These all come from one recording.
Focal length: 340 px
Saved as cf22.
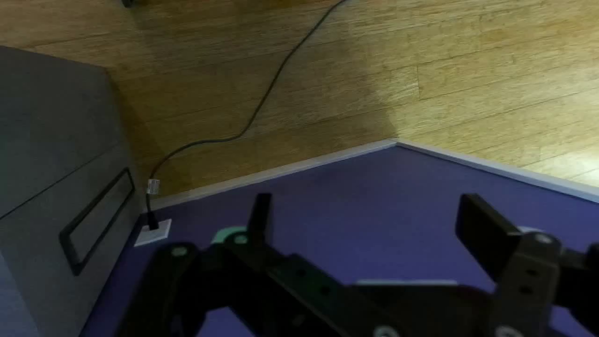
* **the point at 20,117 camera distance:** 50.6 cm
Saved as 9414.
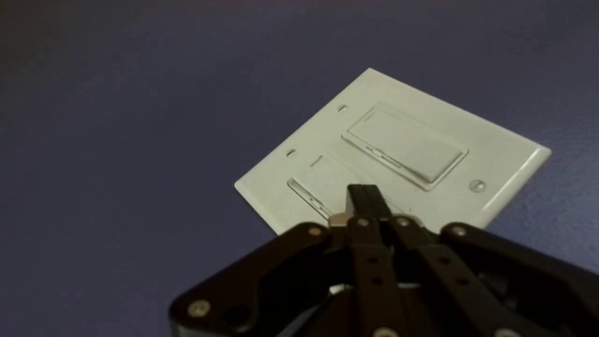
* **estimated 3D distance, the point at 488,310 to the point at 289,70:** 26.6 cm
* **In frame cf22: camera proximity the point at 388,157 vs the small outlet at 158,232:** the small outlet at 158,232
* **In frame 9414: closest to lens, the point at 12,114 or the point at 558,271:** the point at 558,271
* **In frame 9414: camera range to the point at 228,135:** 28.4 cm
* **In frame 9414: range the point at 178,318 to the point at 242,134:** 21.0 cm
